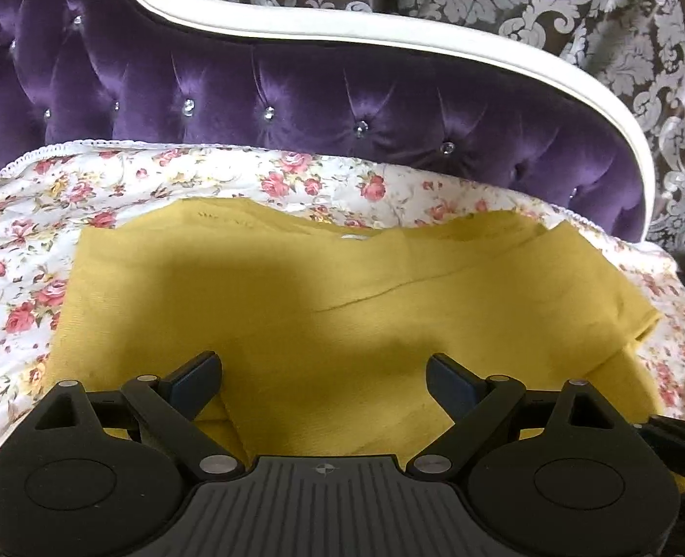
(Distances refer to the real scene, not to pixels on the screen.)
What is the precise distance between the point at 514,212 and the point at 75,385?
36.7 cm

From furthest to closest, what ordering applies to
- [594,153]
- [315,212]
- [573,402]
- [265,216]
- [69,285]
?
[594,153] → [315,212] → [265,216] → [69,285] → [573,402]

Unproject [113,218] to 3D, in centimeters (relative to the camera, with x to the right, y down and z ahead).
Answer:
(-17.0, -4.5, 22.9)

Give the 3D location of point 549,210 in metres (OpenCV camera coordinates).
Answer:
(0.229, -0.074, 0.348)

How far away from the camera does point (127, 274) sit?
6.96 inches

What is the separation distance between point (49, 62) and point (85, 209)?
23.2 centimetres

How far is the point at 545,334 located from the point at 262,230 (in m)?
0.207

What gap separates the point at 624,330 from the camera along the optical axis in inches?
9.58

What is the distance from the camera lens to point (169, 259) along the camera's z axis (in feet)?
0.644

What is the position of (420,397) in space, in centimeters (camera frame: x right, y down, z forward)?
(3.9, 5.8, 16.9)

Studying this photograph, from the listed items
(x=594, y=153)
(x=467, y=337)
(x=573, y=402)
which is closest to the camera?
(x=573, y=402)

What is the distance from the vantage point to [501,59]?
32.2cm

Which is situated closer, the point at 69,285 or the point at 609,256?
the point at 69,285

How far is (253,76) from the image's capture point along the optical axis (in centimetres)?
32.4

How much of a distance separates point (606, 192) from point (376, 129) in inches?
12.69

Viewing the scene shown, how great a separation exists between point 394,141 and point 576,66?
0.873 ft

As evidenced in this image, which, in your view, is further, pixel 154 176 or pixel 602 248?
pixel 602 248

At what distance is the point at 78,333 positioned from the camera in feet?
0.453

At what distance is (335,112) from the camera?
13.35 inches

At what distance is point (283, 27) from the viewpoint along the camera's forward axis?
0.314 metres

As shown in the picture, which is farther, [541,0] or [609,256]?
[609,256]

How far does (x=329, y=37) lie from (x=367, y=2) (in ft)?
0.220

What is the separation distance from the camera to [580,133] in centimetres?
34.3
